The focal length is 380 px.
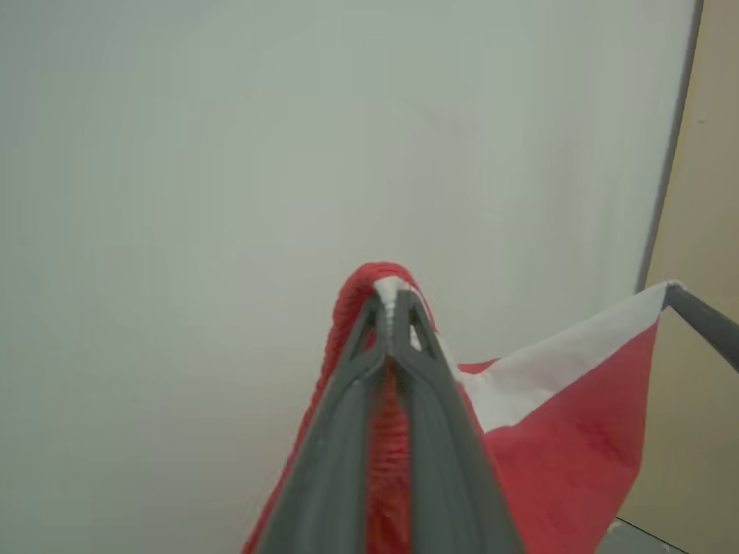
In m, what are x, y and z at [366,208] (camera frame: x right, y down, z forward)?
(-0.002, -0.063, 0.353)

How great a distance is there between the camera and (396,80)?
0.358m

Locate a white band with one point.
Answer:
[533, 381]

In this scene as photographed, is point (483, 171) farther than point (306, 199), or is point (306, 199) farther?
point (483, 171)

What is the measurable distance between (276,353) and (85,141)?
7.40 inches

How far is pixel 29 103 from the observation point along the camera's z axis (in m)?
0.199

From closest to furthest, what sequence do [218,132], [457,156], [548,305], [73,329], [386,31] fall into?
[73,329]
[218,132]
[386,31]
[457,156]
[548,305]

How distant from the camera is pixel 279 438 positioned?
0.317 meters

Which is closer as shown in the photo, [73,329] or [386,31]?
[73,329]

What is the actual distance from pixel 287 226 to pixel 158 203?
0.091 m

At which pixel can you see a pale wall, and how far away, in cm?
(163, 193), 24.5 cm

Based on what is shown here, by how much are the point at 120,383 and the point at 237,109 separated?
0.654 ft

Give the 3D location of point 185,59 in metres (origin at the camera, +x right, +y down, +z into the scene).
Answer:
(-0.118, -0.139, 0.246)

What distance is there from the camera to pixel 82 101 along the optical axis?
8.42 inches

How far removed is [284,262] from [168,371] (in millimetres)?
113

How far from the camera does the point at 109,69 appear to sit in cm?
22.0

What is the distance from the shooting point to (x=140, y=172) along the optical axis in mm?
235

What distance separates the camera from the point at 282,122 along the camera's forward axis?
0.291 metres

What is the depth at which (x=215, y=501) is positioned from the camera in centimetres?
28.5
